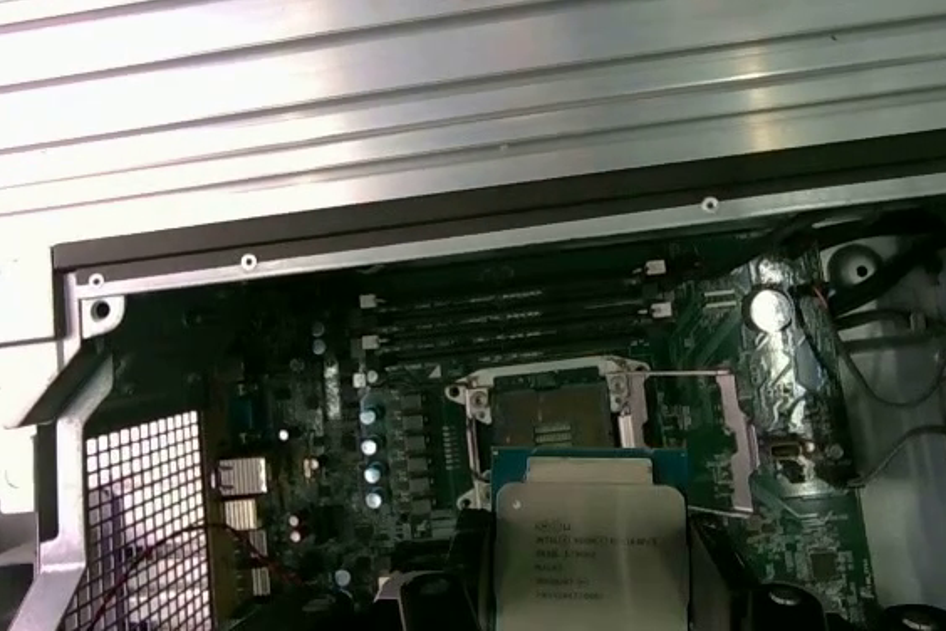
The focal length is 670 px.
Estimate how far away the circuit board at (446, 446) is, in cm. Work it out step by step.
Actual size ≈ 30.6 cm
Endpoints: (214, 459), (845, 426)
Apparent size = √((845 − 214)² + (459 − 426)²) = 632 px
Distance = focal length × actual size / apparent size = 670 × 30.6 / 632 = 32.4 cm
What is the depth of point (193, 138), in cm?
39.3
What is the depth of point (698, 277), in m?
0.334
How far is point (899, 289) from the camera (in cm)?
34.3
